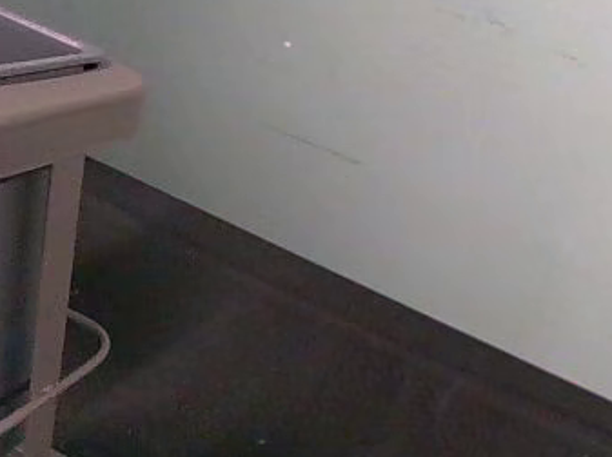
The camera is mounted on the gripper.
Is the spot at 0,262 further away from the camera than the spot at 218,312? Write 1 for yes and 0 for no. 0
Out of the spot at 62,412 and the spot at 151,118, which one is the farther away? Probably the spot at 151,118.
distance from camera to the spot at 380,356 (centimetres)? Estimated at 38.0 cm.
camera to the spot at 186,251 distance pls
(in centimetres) It's 43.6 cm away.
